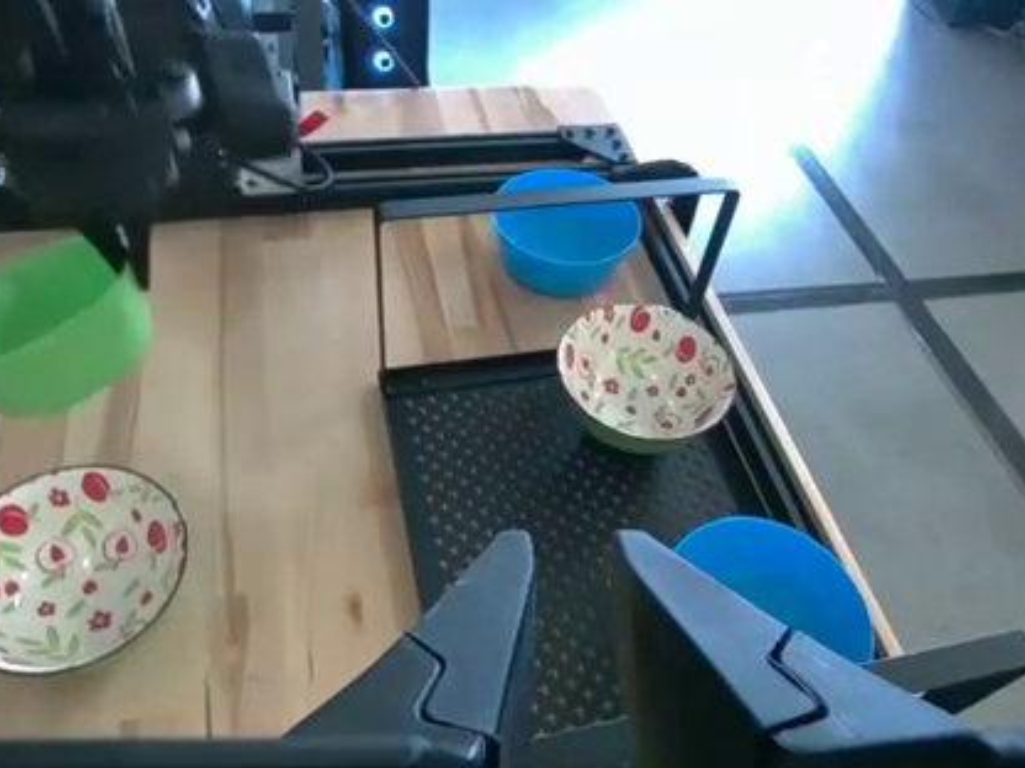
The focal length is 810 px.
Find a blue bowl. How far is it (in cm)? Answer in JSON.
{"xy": [750, 552], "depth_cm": 45.7}
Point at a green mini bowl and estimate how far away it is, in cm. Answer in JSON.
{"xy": [43, 296], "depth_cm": 44.2}
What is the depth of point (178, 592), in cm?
46.4
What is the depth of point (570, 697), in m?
0.443
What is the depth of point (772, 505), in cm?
52.7
